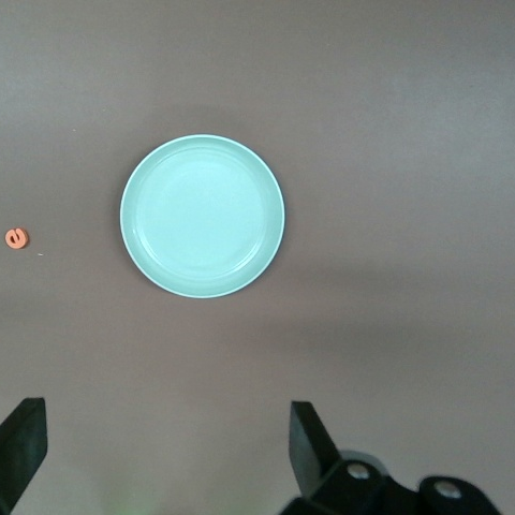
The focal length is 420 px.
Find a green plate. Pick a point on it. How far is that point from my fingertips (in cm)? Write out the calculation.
Where the fingertips would meet: at (171, 410), depth ≈ 16.4 cm
Green plate: at (202, 215), depth ≈ 52.1 cm
Forward = object depth - fingertip depth = 52.1 - 16.4 = 35.7 cm
Right of the fingertips ≈ 1.5 cm
Down from the fingertips ≈ -11.5 cm
Total distance = √(forward² + right² + down²) = √(35.7² + 1.5² + (-11.5)²) = 37.5 cm
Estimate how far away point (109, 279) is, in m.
0.55
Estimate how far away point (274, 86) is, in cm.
49.1
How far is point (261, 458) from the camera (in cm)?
60.4
